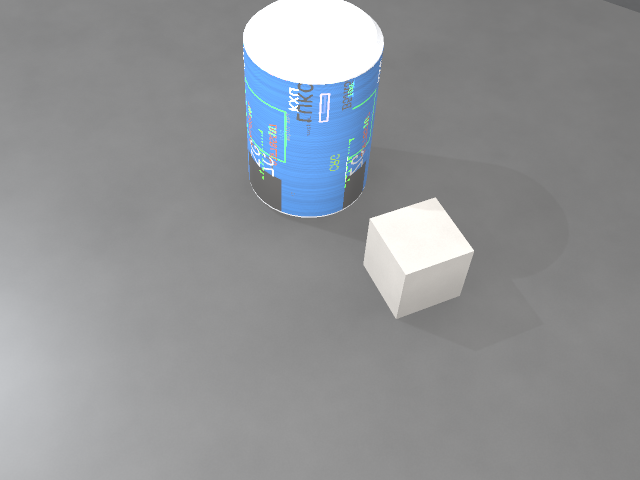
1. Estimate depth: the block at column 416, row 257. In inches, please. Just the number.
15.4
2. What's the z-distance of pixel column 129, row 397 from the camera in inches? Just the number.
15.0
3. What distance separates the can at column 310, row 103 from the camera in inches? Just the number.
15.2
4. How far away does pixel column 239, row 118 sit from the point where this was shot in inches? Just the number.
20.2
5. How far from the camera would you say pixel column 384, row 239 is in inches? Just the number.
15.7
